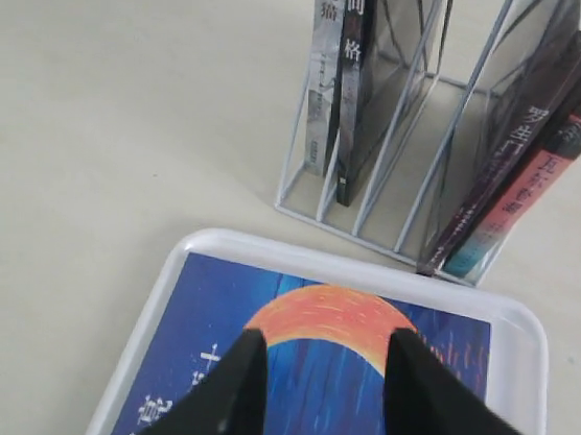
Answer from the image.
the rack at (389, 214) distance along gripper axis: 11.0 inches
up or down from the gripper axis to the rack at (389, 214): Down
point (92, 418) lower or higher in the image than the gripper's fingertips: Lower
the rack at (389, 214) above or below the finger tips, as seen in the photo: Above
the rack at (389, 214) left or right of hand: Right
